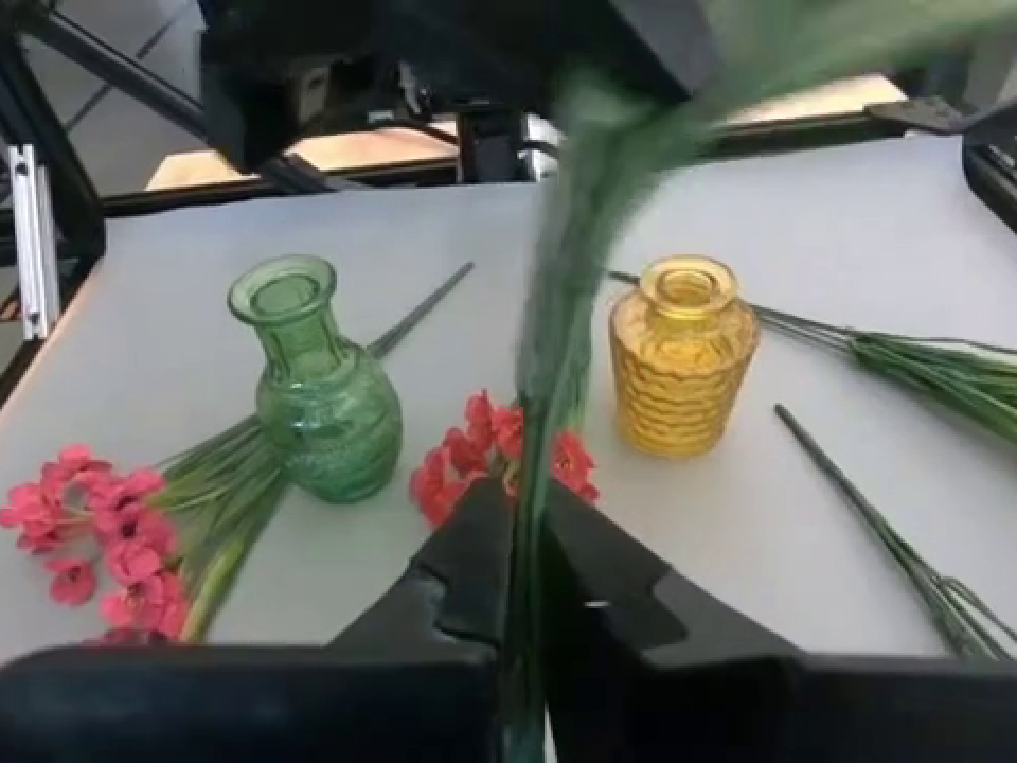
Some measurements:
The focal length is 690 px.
Give me the width of the yellow vase at (679, 348), please. 68 mm.
Estimate the actual length of the yellow vase at (679, 348). 110 mm.
The yellow vase at (679, 348) — depth? 331 mm.
I want to know how far the green vase at (316, 382) is from the camera. 334 mm.
